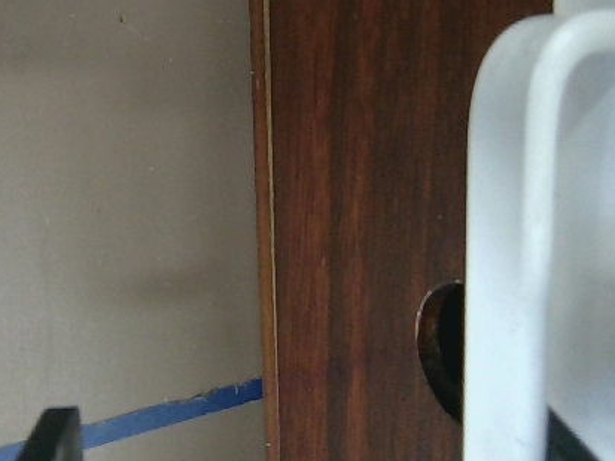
Operator: What planar move lines the claw up with the drawer at (352, 104), no forward motion in cm?
Robot: right: 2.4, then up: 7.2
Operator: What planar move lines the claw up with the white bar handle at (590, 180), no forward motion in cm?
Robot: right: 5.7, then up: 5.8
Operator: Compute the distance along the gripper's forward axis from the finger tips to the drawer at (352, 104). Report lengths in cm. Just the number.
Robot: 6.3
